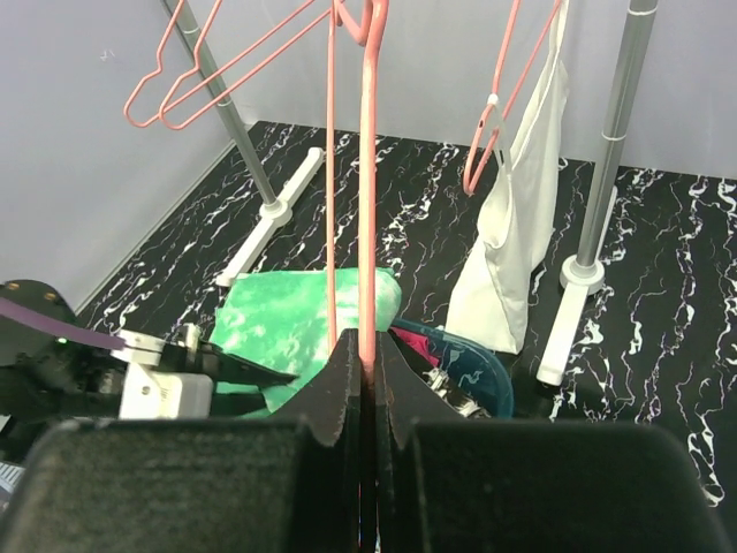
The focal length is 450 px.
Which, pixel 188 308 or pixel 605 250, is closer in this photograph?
pixel 605 250

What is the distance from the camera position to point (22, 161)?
770 mm

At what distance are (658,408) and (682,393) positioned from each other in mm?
37

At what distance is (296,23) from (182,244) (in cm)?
47.9

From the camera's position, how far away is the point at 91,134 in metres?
0.858

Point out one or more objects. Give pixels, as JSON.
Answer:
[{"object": "pink hanger", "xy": [369, 173]}]

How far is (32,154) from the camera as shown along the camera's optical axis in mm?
781

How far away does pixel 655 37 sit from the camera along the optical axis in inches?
24.17

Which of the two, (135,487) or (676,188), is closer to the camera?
(135,487)

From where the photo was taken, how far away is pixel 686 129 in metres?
0.692

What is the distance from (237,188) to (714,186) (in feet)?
2.890

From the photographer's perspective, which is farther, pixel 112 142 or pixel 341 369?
pixel 112 142

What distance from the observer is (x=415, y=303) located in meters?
0.699

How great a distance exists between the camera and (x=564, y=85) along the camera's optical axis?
0.550 metres

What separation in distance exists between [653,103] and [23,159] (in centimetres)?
104.0

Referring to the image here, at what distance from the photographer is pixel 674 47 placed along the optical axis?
614 mm

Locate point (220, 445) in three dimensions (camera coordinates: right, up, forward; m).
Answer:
(-0.011, -0.012, 0.033)

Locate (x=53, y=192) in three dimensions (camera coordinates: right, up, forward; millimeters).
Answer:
(-592, 164, 826)
